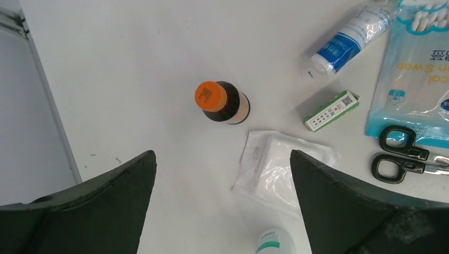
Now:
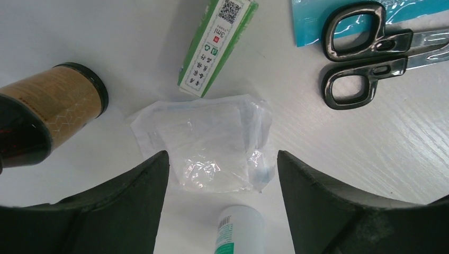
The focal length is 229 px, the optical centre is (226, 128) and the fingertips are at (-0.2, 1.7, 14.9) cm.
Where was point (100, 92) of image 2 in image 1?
[248, 110]
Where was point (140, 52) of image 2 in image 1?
[281, 103]
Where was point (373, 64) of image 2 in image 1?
[405, 160]
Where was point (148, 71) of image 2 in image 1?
[279, 114]
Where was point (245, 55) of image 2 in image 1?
[336, 129]
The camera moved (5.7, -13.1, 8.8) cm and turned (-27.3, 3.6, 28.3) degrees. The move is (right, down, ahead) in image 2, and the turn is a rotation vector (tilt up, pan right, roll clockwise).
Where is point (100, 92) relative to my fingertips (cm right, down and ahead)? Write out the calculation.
Match in image 1: (248, 110)
Lens distortion: small
With the camera's turn undone = (248, 110) rotated by (27.3, -3.6, -28.3) degrees = (193, -15)
Shift in y = -15 - 92 = -107 px
Pixels from centre = -15 - 128 = -143 px
Depth = (focal length · move down - pixels from centre · move ahead) / shift = (229 · (-13.1) - (-143) · 8.8) / (-107) = (-2999.9 - (-1258.4)) / (-107) = -1741.5 / (-107) = 16.3 cm
Right of the camera = (x - centre x) · depth / focal length = (100 - 226) · 16.3 / 229 = -9.0 cm
Down from the camera = (y - centre y) · depth / focal length = (92 - 128) · 16.3 / 229 = -2.6 cm
Offset = (right, down, depth) - fingertips = (-9.0, -2.6, 16.3) - (-0.2, 1.7, 14.9) = (-8.8, -4.3, 1.4) cm
Would closing now pinch that exact spot? no
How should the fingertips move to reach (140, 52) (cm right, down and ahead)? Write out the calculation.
Match in image 1: (281, 103)
Lens distortion: small
With the camera's turn undone = (281, 103) rotated by (27.3, -3.6, -28.3) degrees = (224, -44)
Shift in y = -44 - 52 = -96 px
Pixels from centre = -44 - 128 = -172 px
Depth = (focal length · move down - pixels from centre · move ahead) / shift = (229 · (-13.1) - (-172) · 8.8) / (-96) = (-2999.9 - (-1513.6)) / (-96) = -1486.3 / (-96) = 15.5 cm
Right of the camera = (x - centre x) · depth / focal length = (140 - 226) · 15.5 / 229 = -5.8 cm
Down from the camera = (y - centre y) · depth / focal length = (52 - 128) · 15.5 / 229 = -5.1 cm
Offset = (right, down, depth) - fingertips = (-5.8, -5.1, 15.5) - (-0.2, 1.7, 14.9) = (-5.6, -6.8, 0.6) cm
Would closing now pinch that exact spot? no
